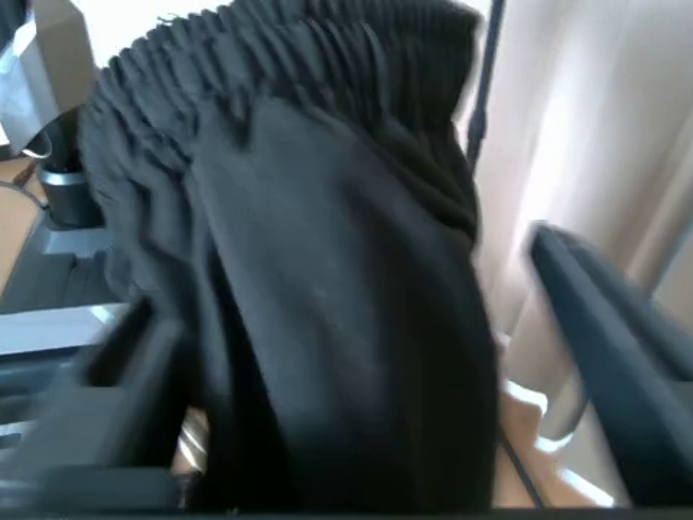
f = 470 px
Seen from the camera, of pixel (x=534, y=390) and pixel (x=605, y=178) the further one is pixel (x=534, y=390).
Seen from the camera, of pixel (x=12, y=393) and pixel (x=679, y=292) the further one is pixel (x=679, y=292).
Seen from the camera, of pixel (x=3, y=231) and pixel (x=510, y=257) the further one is pixel (x=3, y=231).
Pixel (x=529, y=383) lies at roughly 1.35m from the camera.
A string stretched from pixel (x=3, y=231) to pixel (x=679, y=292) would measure 2.52m.
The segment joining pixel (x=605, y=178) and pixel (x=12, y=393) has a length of 0.93m.
